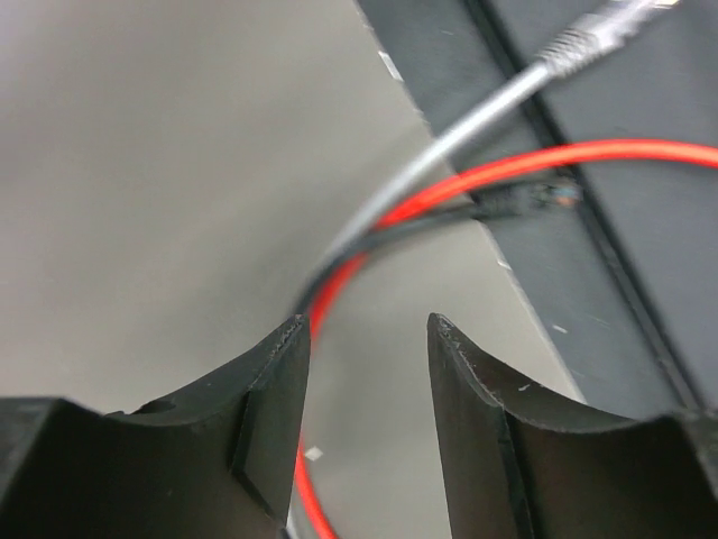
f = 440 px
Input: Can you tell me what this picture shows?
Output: Two dark gripper fingers reach in from the bottom edge over a grey surface where a bright red cable, a grey cable and a black cable curve together towards a darker area on the right.
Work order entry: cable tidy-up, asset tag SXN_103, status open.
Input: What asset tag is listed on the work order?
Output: The asset tag listed is SXN_103.
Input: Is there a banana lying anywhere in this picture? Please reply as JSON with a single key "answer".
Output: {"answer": "no"}
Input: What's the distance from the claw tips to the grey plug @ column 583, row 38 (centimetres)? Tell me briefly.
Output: Close to 12.5cm.
